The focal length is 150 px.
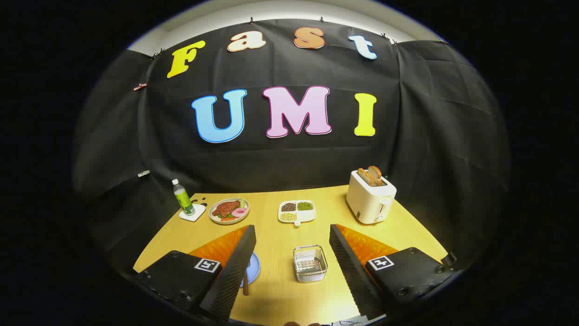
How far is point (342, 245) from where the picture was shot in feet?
0.317

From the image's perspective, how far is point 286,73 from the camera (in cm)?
64.6

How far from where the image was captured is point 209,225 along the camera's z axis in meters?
0.540

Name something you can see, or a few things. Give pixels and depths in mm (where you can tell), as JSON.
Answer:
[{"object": "wire holder", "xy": [310, 264]}, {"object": "blue plate", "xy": [253, 268], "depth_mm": 326}, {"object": "brown handle", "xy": [245, 285]}, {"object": "counter", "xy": [276, 297]}]

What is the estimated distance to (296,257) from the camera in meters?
0.315

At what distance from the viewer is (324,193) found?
0.764m

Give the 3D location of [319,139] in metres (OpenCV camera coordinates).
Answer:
(0.153, -0.140, 0.768)

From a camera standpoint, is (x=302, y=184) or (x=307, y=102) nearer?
(x=307, y=102)

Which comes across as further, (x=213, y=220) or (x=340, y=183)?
(x=340, y=183)

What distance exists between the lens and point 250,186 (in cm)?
83.4

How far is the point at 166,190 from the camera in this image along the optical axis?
31.84 inches

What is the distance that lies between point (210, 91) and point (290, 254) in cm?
91.1

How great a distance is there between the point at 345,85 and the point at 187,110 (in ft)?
2.885

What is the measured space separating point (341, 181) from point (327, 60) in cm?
80.9

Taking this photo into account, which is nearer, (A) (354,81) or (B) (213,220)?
(B) (213,220)

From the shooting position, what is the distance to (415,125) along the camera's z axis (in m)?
0.689

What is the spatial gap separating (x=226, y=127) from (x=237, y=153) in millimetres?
173

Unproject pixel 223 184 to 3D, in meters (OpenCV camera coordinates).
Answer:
(-0.386, 0.138, 0.824)
